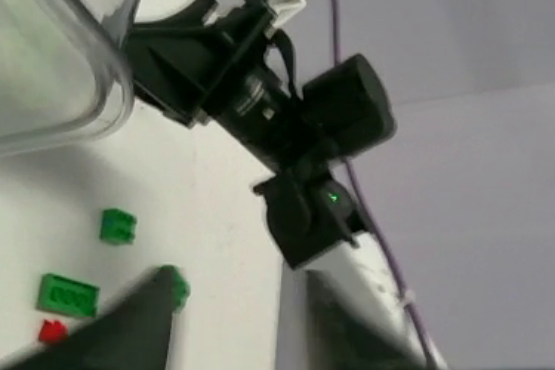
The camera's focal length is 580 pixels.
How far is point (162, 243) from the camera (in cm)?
69.6
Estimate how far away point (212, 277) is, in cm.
78.4
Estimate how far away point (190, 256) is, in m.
0.74
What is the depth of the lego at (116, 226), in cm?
59.6
